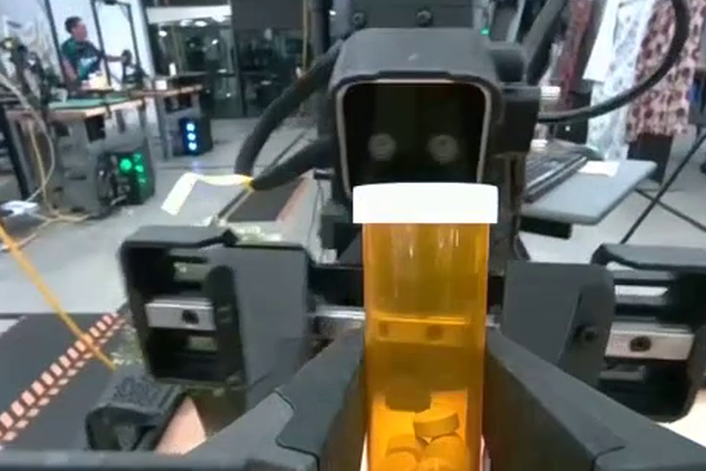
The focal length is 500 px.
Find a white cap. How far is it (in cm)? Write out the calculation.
Position in the image: (387, 203)
Endpoints: (353, 203), (497, 203)
Span in pixels = 497 − 353 = 144 px
Actual span ≈ 2.5 cm
Distance from the camera = focal length × actual span ÷ span in pixels = 500 × 2.5 ÷ 144 = 8.7 cm
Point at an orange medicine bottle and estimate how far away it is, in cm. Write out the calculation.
Position in the image: (424, 220)
Endpoints: (364, 356), (483, 356)
Span in pixels = 483 − 364 = 119 px
Actual span ≈ 2.2 cm
Distance from the camera = focal length × actual span ÷ span in pixels = 500 × 2.2 ÷ 119 = 9.2 cm
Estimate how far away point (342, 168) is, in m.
0.143
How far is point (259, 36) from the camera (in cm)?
533.5
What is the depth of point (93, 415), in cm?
51.2
